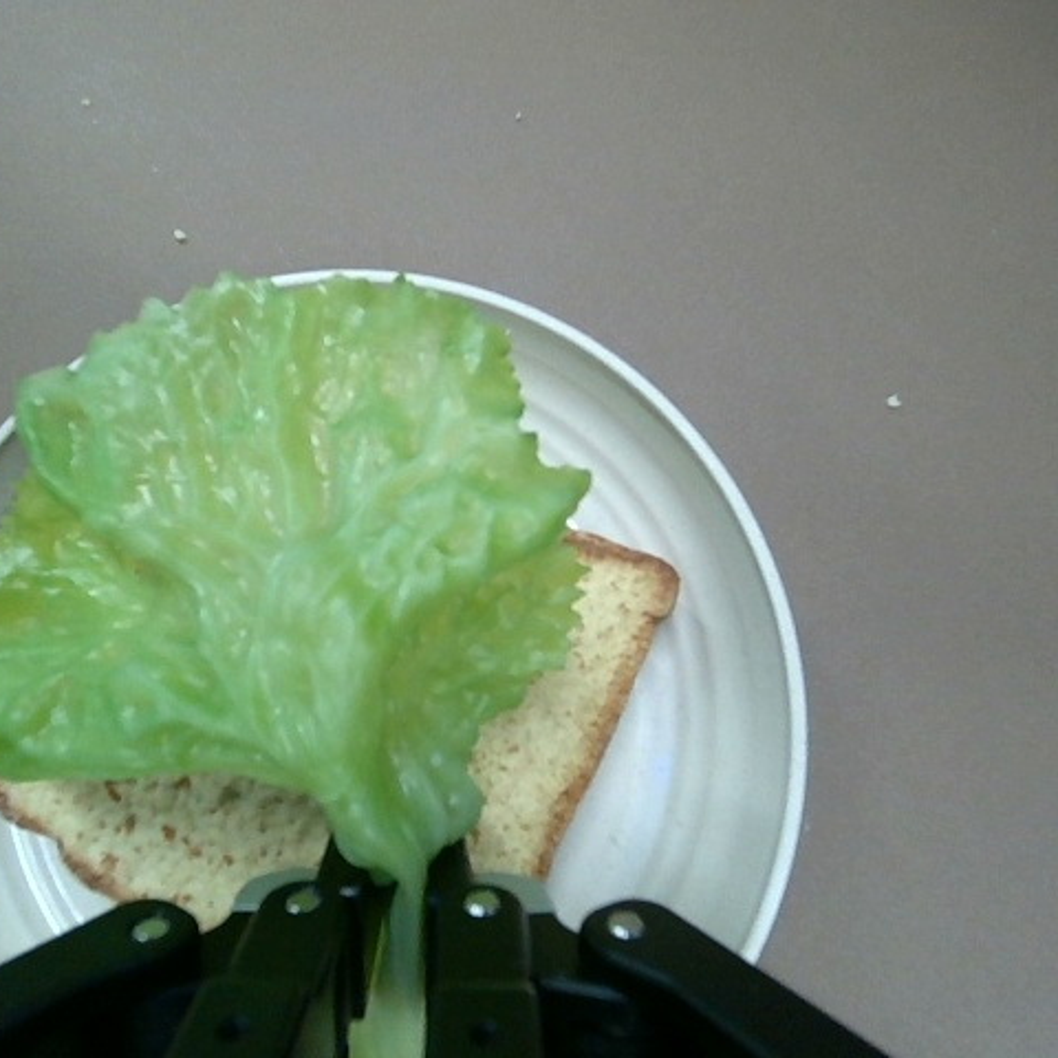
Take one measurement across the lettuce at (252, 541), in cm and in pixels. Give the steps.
Actual span ≈ 9.0 cm
Endpoints: (21, 483), (571, 621)
Span in the image = √((571 - 21)² + (621 - 483)²) = 567 px
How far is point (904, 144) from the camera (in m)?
0.232
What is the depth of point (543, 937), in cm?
11.4
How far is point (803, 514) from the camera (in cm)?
21.1
